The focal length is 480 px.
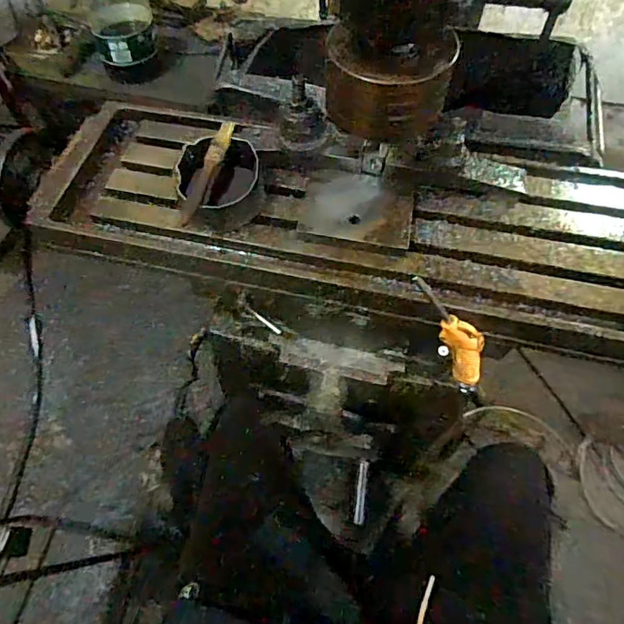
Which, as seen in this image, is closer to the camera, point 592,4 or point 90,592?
point 90,592

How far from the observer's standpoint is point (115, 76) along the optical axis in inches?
49.95

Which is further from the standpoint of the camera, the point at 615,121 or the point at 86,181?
the point at 615,121

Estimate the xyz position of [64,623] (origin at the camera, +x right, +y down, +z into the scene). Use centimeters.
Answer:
(-56.8, 69.7, 116.1)

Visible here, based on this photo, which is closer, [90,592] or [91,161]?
[91,161]

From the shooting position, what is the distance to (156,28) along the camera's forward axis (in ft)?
4.11

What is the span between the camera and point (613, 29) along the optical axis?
139.1 cm

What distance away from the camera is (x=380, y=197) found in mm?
570

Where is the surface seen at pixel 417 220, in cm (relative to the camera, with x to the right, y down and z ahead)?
(12.4, -11.1, 56.4)

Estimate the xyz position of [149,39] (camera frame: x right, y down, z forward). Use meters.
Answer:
(-0.468, -0.787, 1.254)

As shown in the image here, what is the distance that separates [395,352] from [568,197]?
11.32 inches

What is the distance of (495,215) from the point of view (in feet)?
1.89

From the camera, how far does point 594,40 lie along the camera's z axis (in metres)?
1.43

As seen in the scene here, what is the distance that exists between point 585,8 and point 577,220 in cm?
121.5

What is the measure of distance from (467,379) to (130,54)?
124.2 centimetres

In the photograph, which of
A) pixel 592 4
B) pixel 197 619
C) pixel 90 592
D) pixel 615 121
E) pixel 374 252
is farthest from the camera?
pixel 615 121

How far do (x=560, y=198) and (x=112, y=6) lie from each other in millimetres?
1280

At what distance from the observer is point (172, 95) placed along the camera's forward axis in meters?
1.38

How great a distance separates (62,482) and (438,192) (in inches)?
45.84

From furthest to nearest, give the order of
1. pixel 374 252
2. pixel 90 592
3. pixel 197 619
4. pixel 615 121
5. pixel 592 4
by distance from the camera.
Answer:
pixel 615 121 > pixel 592 4 > pixel 90 592 > pixel 197 619 > pixel 374 252

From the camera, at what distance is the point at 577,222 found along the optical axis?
1.888ft

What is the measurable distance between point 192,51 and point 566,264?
1.28 metres

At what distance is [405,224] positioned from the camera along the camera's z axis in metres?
0.55
